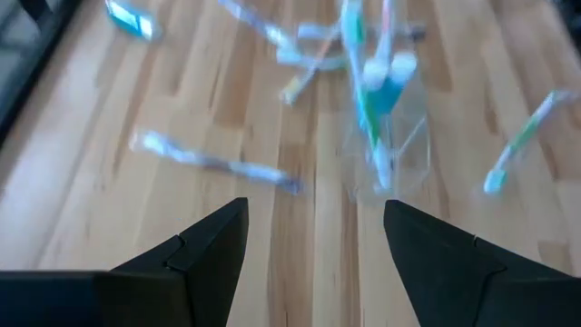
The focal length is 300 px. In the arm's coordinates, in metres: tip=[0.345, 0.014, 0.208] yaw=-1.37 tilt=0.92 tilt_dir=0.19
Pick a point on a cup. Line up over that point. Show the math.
Cup: pixel (386, 136)
Spot straight below the gripper: (302, 299)
Gap right in the image ≈ 0.103 m
Gap up in the image ≈ 0.174 m
Image right, in the arm's axes = (cos(yaw), sin(yaw)) = (cos(-1.37), sin(-1.37)) = (0.199, -0.980)
Image up, in the arm's axes = (-sin(yaw), cos(yaw)) = (0.980, 0.199)
Move = gap right × image right + gap up × image up = 0.103 × (0.199, -0.980) + 0.174 × (0.980, 0.199) = (0.191, -0.066) m
New position = tip + move = (0.345, 0.014) + (0.191, -0.066) = (0.536, -0.052) m
Distance to move = √(0.191² + (-0.066)²) = 0.202 m
Lined up already (within 0.02 m)? 0.202 ≥ 0.02, so no
